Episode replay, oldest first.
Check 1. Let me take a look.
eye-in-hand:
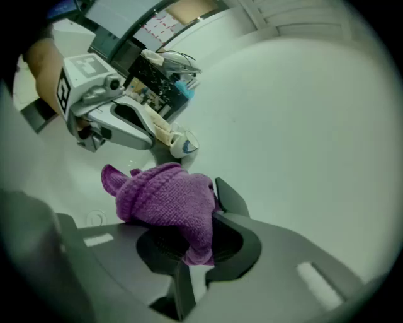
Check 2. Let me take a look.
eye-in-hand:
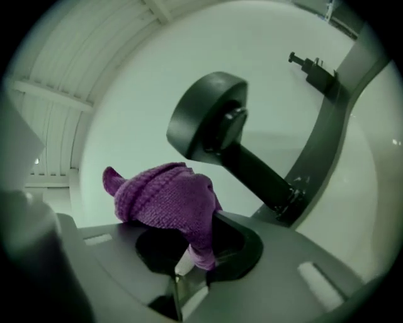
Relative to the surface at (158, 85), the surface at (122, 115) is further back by 0.081m.
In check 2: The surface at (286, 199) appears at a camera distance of 0.091m.
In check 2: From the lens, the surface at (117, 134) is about 0.383m away.
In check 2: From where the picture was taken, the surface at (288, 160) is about 0.159m away.
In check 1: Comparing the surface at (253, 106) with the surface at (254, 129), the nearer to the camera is the surface at (254, 129).
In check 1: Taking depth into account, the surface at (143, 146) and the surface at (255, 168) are 0.222m apart.
